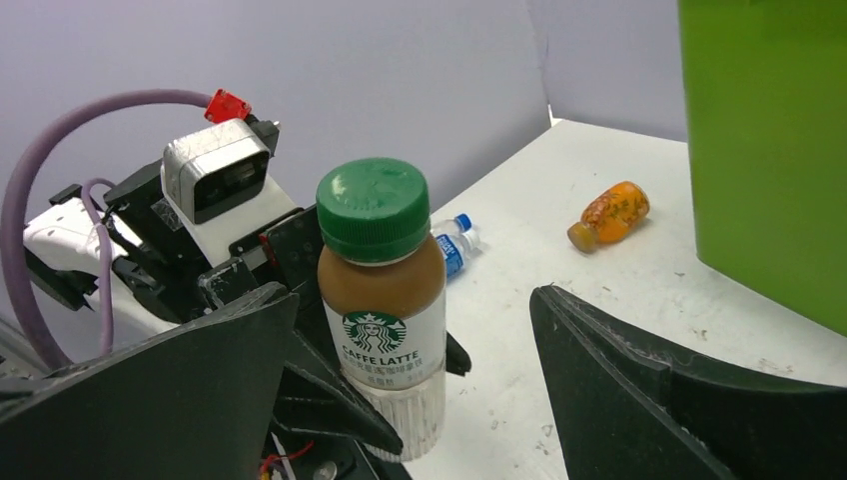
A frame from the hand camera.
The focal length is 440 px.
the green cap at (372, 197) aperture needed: 4 centimetres.
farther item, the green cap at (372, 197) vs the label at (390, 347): The label.
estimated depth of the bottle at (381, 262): 15 centimetres.
